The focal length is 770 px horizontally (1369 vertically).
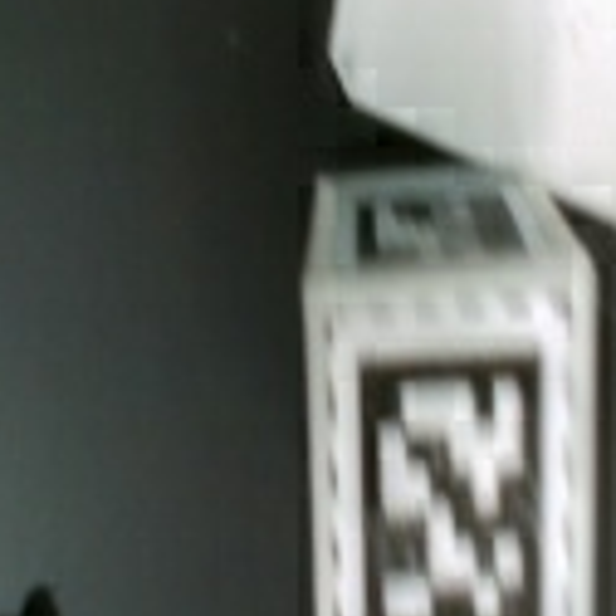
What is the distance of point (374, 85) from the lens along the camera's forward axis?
108 millimetres

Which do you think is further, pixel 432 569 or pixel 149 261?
pixel 149 261

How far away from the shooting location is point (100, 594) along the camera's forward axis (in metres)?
0.124

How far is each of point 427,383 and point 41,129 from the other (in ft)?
0.204

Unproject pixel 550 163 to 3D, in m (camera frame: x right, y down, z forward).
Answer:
(0.035, -0.012, 0.108)

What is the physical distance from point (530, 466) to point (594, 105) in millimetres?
38

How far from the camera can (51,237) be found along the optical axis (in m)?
0.115

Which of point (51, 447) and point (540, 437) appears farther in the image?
point (51, 447)

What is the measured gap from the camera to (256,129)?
111 mm

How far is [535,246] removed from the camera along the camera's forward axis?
0.280 feet

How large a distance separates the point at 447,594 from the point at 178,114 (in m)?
0.054

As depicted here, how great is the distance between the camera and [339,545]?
0.087 meters

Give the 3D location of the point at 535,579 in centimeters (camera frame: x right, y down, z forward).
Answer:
(2.5, 1.7, 8.6)

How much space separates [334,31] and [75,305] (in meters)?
0.045

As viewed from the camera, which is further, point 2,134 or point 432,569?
point 2,134

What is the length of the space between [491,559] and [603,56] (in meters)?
0.046

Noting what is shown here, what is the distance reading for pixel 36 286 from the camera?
117 mm

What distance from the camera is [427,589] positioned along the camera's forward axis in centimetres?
8.7

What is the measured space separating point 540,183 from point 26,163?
0.242 feet

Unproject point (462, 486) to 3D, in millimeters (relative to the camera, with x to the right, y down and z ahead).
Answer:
(17, 11, 85)

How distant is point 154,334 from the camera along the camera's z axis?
0.116 meters
